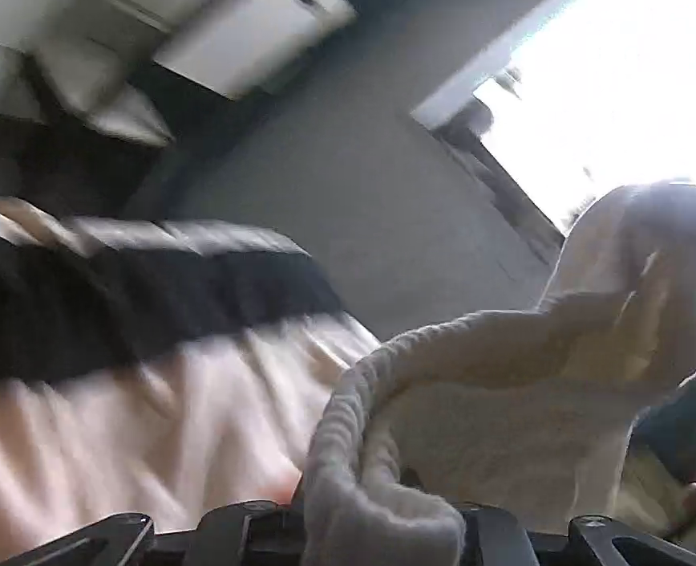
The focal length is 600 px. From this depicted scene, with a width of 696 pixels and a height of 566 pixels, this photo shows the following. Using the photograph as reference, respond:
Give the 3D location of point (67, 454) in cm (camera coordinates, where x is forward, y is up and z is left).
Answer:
(22.3, -7.2, 12.1)

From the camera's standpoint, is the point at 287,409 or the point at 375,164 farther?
the point at 375,164

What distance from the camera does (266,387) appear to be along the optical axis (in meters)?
0.370

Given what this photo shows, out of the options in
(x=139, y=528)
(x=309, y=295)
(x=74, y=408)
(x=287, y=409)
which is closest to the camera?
(x=139, y=528)

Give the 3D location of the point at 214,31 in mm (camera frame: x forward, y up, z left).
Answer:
(1072, 501, 266)

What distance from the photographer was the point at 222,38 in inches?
43.66

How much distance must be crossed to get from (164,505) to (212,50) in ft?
3.493

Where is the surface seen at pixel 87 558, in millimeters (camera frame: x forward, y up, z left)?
(76, -42, 40)

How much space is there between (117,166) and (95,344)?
4.729 feet

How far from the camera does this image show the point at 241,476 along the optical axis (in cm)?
30.2

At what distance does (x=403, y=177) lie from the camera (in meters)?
1.696

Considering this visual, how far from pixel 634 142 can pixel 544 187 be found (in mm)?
331

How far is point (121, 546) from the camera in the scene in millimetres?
77

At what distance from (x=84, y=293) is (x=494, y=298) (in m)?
1.415

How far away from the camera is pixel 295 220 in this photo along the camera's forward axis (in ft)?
5.876

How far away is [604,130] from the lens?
5.429 ft

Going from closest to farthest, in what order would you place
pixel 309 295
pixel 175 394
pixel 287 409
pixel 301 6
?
1. pixel 175 394
2. pixel 287 409
3. pixel 309 295
4. pixel 301 6

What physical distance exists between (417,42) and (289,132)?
1.611 feet

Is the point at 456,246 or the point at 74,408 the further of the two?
the point at 456,246

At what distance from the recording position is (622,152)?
1.643 m

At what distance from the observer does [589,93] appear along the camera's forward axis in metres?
1.659

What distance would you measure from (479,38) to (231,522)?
1755mm

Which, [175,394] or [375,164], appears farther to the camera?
[375,164]
